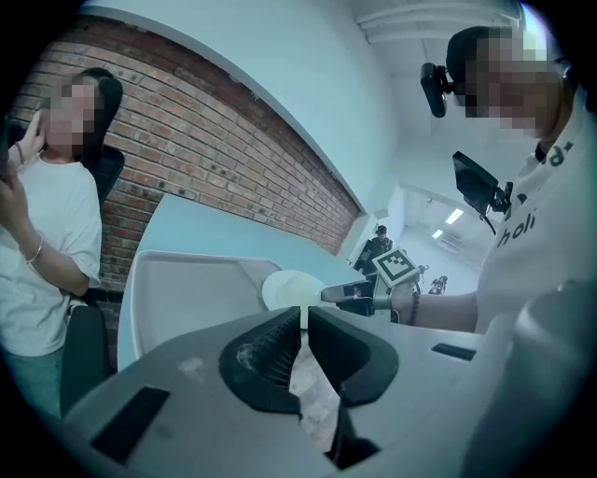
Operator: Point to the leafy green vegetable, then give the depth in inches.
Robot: Leafy green vegetable not found
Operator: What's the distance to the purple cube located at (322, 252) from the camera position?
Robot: Not in the image
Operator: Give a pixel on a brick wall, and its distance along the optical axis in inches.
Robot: (215, 160), 24.7 inches
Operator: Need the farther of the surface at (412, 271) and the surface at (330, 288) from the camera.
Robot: The surface at (330, 288)
